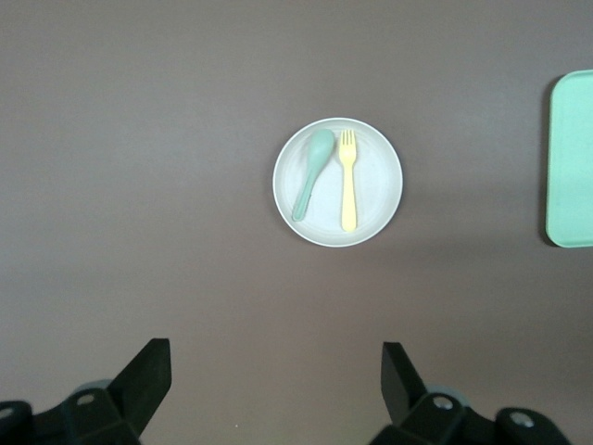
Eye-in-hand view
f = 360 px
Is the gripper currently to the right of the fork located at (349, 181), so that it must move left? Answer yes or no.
No.
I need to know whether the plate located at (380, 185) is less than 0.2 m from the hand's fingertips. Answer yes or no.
No.
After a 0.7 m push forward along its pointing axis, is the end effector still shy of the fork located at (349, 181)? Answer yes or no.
No.
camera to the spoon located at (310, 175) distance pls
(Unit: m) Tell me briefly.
Depth: 0.570 m.
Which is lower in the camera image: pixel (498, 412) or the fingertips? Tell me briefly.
In the camera image, pixel (498, 412) appears lower than the fingertips.
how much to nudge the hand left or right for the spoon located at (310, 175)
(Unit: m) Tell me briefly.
Estimate: 0.028 m right.
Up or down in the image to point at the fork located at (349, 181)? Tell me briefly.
Needs to go up.
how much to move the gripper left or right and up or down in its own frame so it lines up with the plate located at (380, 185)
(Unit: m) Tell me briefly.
You'd move 0.138 m right and 0.091 m up.
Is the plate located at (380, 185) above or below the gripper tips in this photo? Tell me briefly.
In the photo, the plate located at (380, 185) is above the gripper tips.
